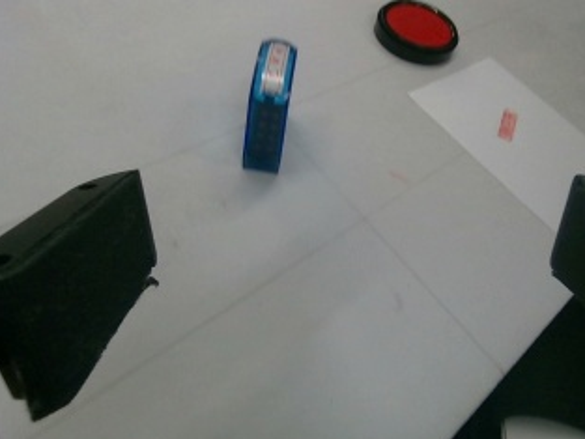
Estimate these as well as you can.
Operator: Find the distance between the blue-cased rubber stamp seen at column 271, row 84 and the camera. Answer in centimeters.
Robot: approx. 20 centimeters
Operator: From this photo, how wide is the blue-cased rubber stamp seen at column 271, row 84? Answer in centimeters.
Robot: approx. 2 centimeters
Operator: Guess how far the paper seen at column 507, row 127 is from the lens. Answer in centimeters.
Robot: approx. 30 centimeters
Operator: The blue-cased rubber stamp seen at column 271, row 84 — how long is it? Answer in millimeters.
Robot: approx. 70 millimeters
